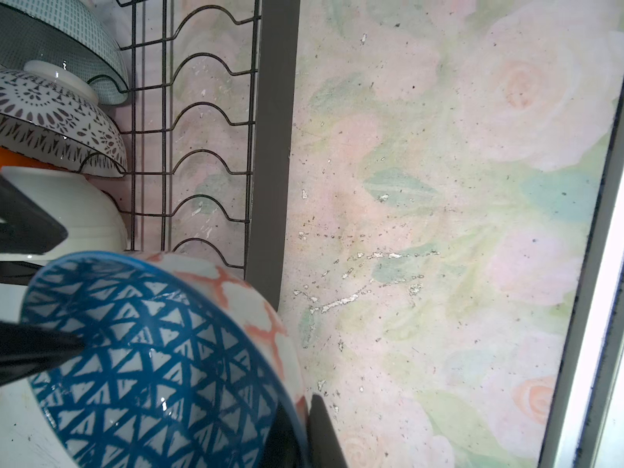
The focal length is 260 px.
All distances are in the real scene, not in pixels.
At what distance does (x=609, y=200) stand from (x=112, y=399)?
0.28 m

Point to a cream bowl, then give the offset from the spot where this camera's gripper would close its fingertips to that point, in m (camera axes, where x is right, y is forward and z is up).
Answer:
(72,210), offset (-0.181, 0.104, 0.073)

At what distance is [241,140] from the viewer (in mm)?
230

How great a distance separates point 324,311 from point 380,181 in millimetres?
105

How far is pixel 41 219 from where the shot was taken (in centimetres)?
9.6

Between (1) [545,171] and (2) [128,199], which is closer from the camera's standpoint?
(1) [545,171]

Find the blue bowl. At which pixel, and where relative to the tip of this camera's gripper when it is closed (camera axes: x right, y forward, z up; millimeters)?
[161,364], offset (-71, 33, -5)

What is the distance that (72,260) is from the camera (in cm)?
7.5

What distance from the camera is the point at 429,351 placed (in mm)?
190

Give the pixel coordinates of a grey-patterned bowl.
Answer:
[36,113]

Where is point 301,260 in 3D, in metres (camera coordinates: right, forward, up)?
(-0.009, 0.218, -0.022)

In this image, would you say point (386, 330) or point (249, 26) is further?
point (249, 26)

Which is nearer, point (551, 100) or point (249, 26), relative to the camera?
point (551, 100)

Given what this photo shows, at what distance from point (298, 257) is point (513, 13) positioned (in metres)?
0.20

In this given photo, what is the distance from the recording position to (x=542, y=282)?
0.17 m

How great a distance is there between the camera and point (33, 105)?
0.18 meters

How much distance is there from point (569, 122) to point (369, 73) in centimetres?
12.5

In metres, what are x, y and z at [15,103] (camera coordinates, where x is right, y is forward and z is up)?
(-0.206, 0.179, 0.085)

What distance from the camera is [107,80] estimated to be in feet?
0.80

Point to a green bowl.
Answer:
(36, 36)

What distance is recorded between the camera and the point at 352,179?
0.20 m
